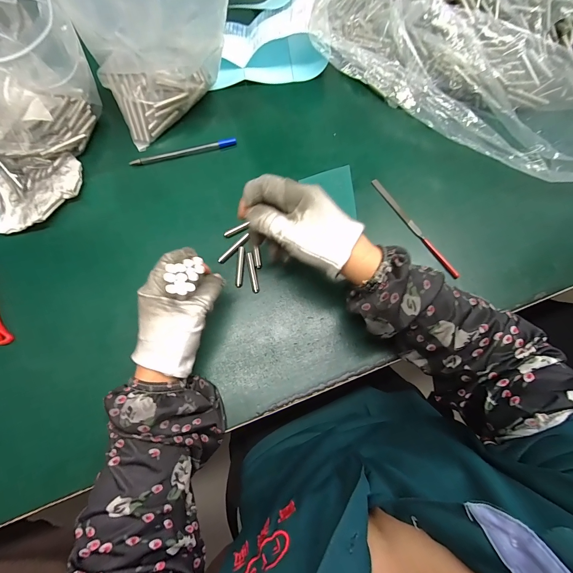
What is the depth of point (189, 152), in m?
0.388
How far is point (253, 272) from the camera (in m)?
0.340
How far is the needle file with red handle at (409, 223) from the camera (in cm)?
35.7
